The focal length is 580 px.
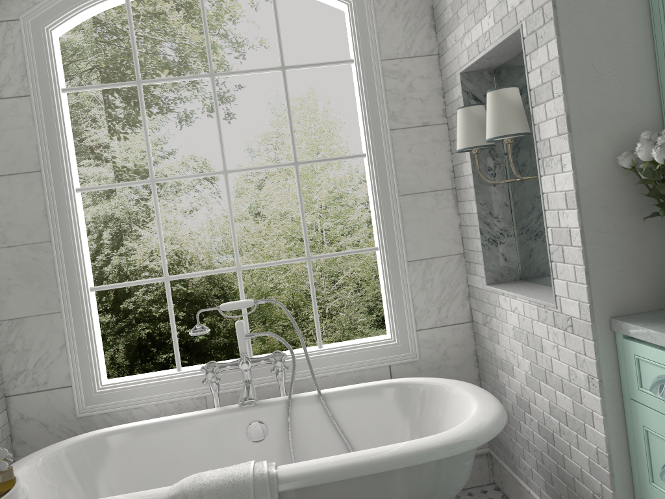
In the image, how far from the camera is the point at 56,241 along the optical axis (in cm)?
294

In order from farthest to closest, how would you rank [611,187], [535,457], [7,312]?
[7,312] > [535,457] > [611,187]

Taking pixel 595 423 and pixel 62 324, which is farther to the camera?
pixel 62 324

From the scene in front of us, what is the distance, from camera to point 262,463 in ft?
6.72

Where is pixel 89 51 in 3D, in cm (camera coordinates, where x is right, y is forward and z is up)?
(-331, 783, 236)

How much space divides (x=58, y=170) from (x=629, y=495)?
9.50ft

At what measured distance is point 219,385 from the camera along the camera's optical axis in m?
2.89

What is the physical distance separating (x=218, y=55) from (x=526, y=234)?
630 centimetres

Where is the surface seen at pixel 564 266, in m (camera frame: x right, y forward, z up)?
(0.87, 2.15, -0.15)

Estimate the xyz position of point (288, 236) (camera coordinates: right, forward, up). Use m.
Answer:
(-0.62, 8.19, -0.16)

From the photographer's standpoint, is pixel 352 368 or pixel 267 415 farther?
pixel 352 368

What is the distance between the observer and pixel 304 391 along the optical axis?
10.2ft

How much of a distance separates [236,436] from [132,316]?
565 centimetres

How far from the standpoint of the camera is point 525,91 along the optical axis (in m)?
2.65

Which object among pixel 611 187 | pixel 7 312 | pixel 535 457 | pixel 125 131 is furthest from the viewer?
pixel 125 131

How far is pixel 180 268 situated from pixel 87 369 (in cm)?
511

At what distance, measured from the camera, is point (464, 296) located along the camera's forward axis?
322 centimetres

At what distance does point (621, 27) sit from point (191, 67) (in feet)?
22.4

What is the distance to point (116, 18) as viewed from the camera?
7876 millimetres

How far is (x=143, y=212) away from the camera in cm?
794

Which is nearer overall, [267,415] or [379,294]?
[267,415]

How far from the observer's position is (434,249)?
319 centimetres

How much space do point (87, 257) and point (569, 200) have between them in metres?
2.36
